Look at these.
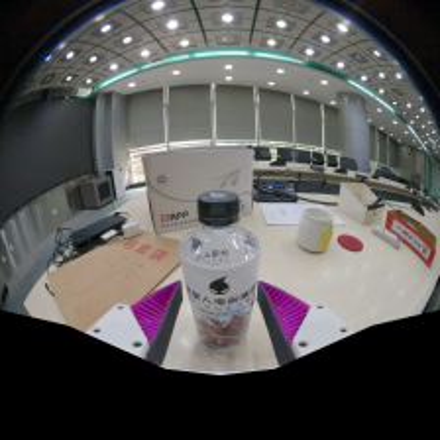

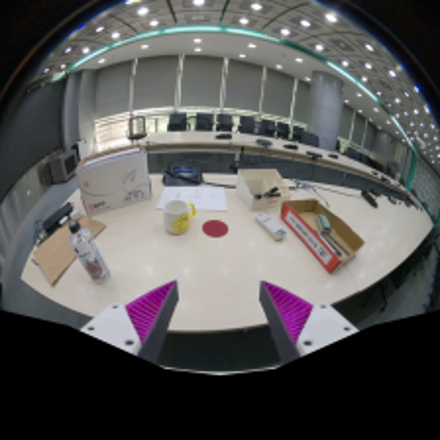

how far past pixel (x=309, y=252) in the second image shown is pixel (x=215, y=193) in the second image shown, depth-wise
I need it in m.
approximately 0.3 metres
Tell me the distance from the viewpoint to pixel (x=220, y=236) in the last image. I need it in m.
approximately 0.6 metres
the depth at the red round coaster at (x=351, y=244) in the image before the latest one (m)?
approximately 0.4 metres
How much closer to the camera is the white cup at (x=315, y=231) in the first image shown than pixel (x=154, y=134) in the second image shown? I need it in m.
1.9 metres
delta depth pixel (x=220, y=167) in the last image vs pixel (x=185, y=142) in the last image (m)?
approximately 0.4 metres
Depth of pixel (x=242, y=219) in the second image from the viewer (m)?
approximately 0.7 metres
